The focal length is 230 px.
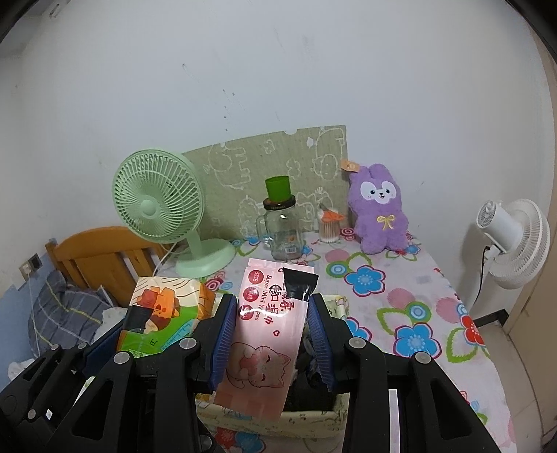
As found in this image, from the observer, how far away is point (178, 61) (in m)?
0.45

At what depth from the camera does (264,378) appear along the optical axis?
0.312 ft

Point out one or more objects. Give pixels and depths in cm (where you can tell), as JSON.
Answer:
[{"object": "cotton-swab holder", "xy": [328, 227], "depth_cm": 54.8}, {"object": "green desk fan", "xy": [164, 212], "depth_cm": 40.4}, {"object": "floral tablecloth", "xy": [401, 304], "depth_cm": 33.4}, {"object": "purple plush bunny", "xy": [378, 209], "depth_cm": 47.5}, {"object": "box", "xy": [310, 421], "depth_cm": 13.0}, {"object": "white fan", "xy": [511, 238]}]

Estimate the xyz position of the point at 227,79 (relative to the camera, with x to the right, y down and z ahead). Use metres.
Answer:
(-0.127, -0.384, 0.484)

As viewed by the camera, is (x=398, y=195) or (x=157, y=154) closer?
(x=157, y=154)

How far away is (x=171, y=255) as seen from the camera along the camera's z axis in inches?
25.37

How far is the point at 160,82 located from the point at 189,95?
11.2 centimetres

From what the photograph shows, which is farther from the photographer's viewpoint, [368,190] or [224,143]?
[224,143]

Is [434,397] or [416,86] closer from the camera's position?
[434,397]

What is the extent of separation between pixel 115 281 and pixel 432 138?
4.242 feet

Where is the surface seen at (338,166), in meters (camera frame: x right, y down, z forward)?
(0.158, -0.160, 0.565)

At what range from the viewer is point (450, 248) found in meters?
0.62

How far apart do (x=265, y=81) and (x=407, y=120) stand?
382 mm

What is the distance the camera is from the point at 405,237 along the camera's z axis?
0.47 metres

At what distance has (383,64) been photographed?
0.43 meters

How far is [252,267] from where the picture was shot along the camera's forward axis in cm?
13.0

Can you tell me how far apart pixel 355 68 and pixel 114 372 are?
65.2cm

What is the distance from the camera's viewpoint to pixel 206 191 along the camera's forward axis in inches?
24.62
